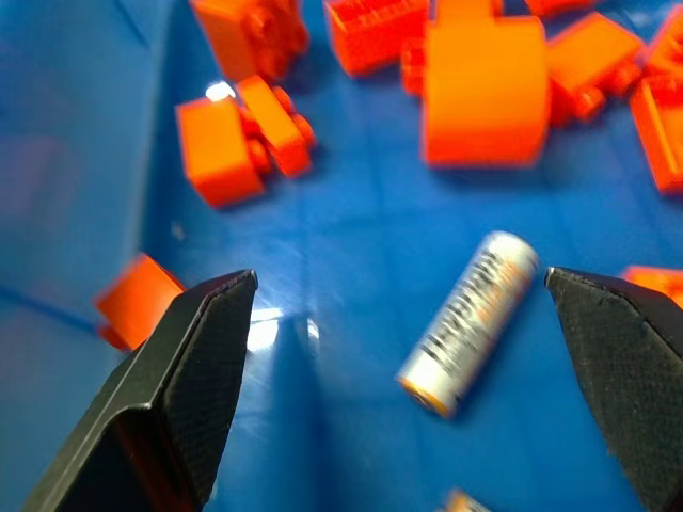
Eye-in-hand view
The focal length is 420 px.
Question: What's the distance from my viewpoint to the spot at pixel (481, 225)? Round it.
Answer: approximately 12 centimeters

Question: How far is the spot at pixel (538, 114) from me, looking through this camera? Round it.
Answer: approximately 11 centimeters

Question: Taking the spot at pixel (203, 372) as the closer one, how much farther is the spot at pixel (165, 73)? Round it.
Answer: approximately 9 centimeters

